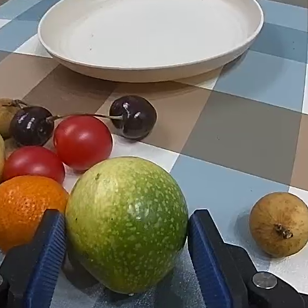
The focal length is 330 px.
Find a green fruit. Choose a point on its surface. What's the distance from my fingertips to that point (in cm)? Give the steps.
Where the fingertips would meet: pixel (129, 228), depth ≈ 12.9 cm
Green fruit: pixel (127, 224), depth ≈ 10.7 cm
Forward = object depth - fingertip depth = 10.7 - 12.9 = -2.2 cm
Right of the fingertips ≈ -0.1 cm
Down from the fingertips ≈ -0.8 cm
Distance = sqrt(forward^2 + right^2 + down^2) = sqrt((-2.2)^2 + (-0.1)^2 + (-0.8)^2) = 2.3 cm
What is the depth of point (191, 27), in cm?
31.2
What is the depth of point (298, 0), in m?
0.35
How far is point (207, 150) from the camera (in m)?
0.20
